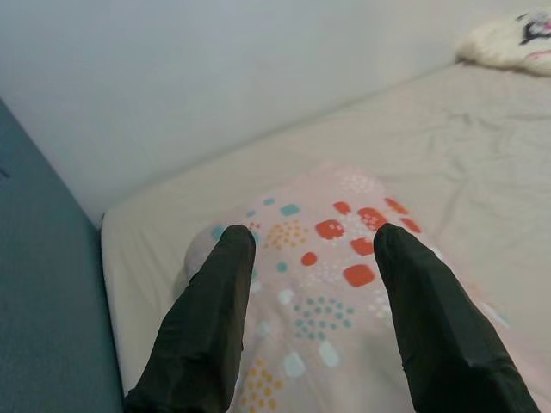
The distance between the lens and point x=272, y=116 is 93.3 centimeters.
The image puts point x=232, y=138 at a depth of 91.2 centimeters.
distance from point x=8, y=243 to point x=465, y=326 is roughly 50.3 centimeters
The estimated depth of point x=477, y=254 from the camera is 55.2 centimeters.
